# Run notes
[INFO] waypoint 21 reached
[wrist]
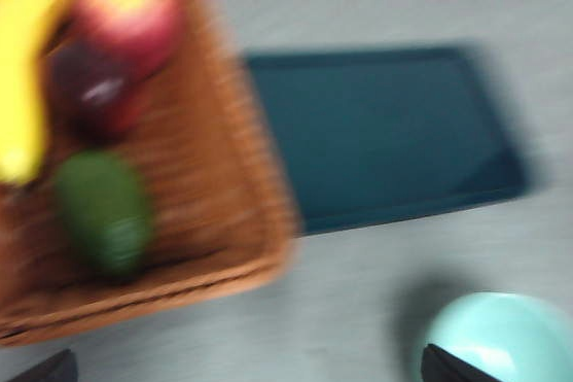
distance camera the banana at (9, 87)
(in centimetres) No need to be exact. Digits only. 29
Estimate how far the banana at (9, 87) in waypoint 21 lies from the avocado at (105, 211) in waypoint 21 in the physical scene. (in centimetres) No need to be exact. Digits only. 10
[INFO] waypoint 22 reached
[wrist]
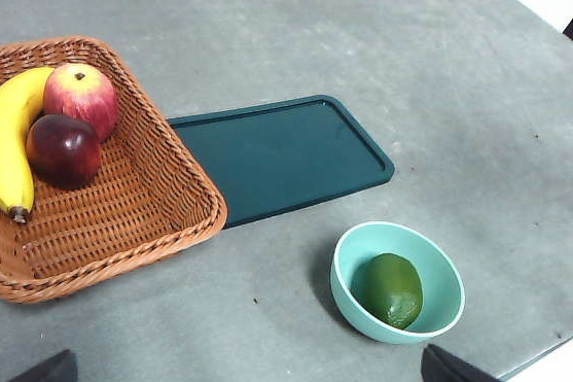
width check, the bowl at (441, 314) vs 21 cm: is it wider no
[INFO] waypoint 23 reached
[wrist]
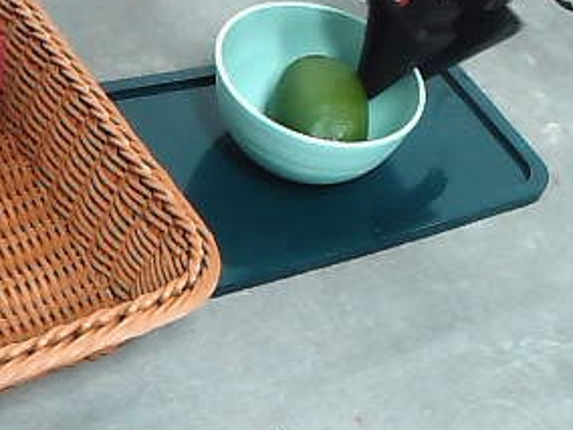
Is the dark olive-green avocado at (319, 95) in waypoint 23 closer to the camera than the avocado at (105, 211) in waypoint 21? no
